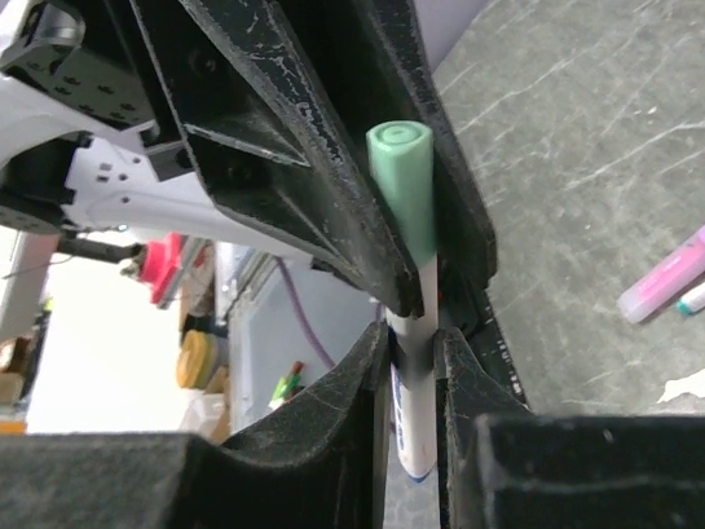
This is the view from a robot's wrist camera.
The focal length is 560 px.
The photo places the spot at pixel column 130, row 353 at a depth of one hundred twenty inches.
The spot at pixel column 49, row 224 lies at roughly eighteen inches from the camera.
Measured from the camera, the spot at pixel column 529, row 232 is nineteen inches away.
